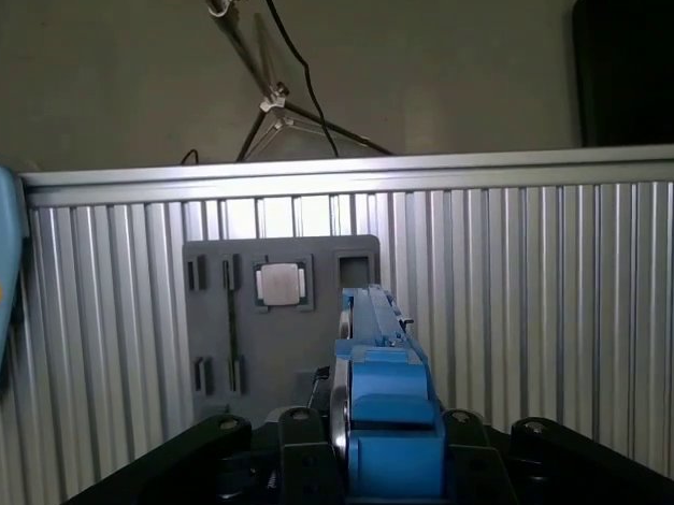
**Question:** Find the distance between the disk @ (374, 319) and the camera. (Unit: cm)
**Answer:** 17.0 centimeters

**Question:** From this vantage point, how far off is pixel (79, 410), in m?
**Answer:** 0.455 meters

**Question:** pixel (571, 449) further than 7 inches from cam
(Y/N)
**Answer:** N

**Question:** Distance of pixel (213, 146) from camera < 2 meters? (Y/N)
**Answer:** Y

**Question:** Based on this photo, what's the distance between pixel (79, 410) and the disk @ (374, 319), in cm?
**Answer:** 43.6 centimeters

